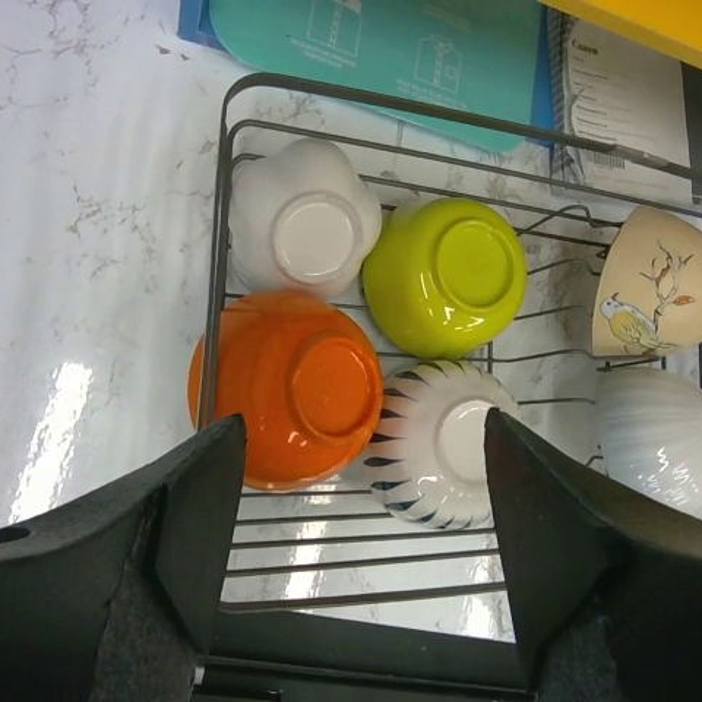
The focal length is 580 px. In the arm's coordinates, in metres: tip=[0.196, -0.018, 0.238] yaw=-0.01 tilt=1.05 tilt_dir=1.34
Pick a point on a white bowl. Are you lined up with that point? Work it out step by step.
White bowl: at (424, 459)
Spot straight below the gripper: (263, 425)
Gap right in the image ~ 0.094 m
Gap up in the image ~ -0.020 m
Image right, in the arm's axes = (cos(yaw), sin(yaw)) = (cos(-0.01), sin(-0.01)) = (1.000, -0.010)
Image up, in the arm's axes = (-sin(yaw), cos(yaw)) = (0.010, 1.000)
Move = gap right * image right + gap up * image up = 0.094 * (1.000, -0.010) + (-0.020) * (0.010, 1.000) = (0.094, -0.021) m
Target = tip + move = (0.196, -0.018) + (0.094, -0.021) = (0.290, -0.039) m
Length of the move = sqrt(0.094**2 + (-0.021)**2) = 0.096 m
Lined up (within 0.02 m)? 0.096 >= 0.02, so no
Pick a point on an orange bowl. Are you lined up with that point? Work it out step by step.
Orange bowl: at (297, 364)
Spot straight below the gripper: (263, 425)
Gap right in the image ~ 0.014 m
Gap up in the image ~ 0.028 m
Image right, in the arm's axes = (cos(yaw), sin(yaw)) = (cos(-0.01), sin(-0.01)) = (1.000, -0.010)
Image up, in the arm's axes = (-sin(yaw), cos(yaw)) = (0.010, 1.000)
Move = gap right * image right + gap up * image up = 0.014 * (1.000, -0.010) + 0.028 * (0.010, 1.000) = (0.014, 0.028) m
Target = tip + move = (0.196, -0.018) + (0.014, 0.028) = (0.210, 0.010) m
Length of the move = sqrt(0.014**2 + 0.028**2) = 0.031 m
Lined up (within 0.02 m)? 0.031 >= 0.02, so no
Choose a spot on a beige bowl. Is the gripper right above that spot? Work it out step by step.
Beige bowl: at (664, 284)
Spot straight below the gripper: (263, 425)
Gap right in the image ~ 0.253 m
Gap up in the image ~ 0.089 m
Image right, in the arm's axes = (cos(yaw), sin(yaw)) = (cos(-0.01), sin(-0.01)) = (1.000, -0.010)
Image up, in the arm's axes = (-sin(yaw), cos(yaw)) = (0.010, 1.000)
Move = gap right * image right + gap up * image up = 0.253 * (1.000, -0.010) + 0.089 * (0.010, 1.000) = (0.254, 0.086) m
Target = tip + move = (0.196, -0.018) + (0.254, 0.086) = (0.450, 0.068) m
Length of the move = sqrt(0.254**2 + 0.086**2) = 0.268 m
Lined up (within 0.02 m)? 0.268 >= 0.02, so no
